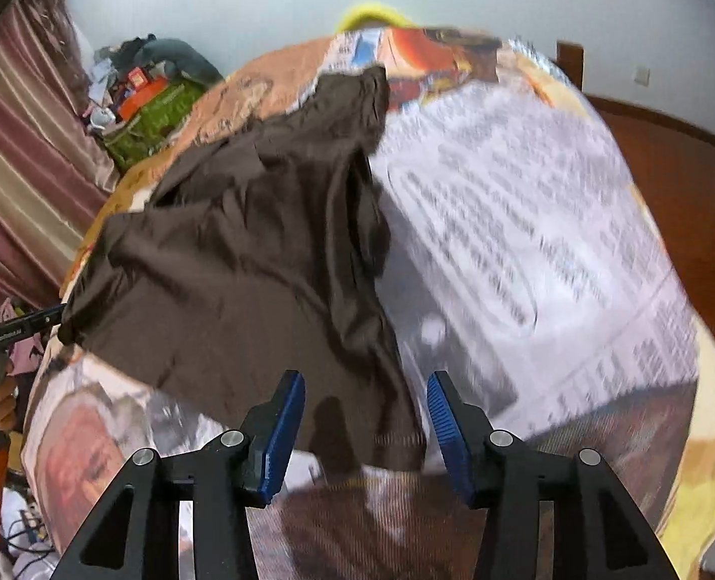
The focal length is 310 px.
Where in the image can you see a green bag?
(157, 118)

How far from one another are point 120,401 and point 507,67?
0.586m

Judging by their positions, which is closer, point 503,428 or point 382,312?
point 503,428

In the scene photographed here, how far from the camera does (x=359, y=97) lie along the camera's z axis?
0.247 metres

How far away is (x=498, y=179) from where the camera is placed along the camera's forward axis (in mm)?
152

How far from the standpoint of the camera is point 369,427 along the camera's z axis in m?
0.125

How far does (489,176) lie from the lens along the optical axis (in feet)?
0.511

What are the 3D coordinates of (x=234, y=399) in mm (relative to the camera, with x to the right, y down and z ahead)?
(-64, 56, 144)

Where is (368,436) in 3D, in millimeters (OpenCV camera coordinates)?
(5, 63, 123)

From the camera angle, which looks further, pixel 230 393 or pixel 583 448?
pixel 230 393

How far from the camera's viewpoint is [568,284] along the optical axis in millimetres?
110

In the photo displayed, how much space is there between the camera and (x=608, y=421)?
87 mm

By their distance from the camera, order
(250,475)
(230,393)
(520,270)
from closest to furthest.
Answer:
(250,475) < (520,270) < (230,393)

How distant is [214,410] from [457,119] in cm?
25.5

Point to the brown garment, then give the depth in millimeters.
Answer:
(252, 253), 186 millimeters

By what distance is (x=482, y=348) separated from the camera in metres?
0.123

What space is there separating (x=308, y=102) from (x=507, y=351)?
1.038 ft

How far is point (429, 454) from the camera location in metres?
0.114

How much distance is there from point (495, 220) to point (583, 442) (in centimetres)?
11.0
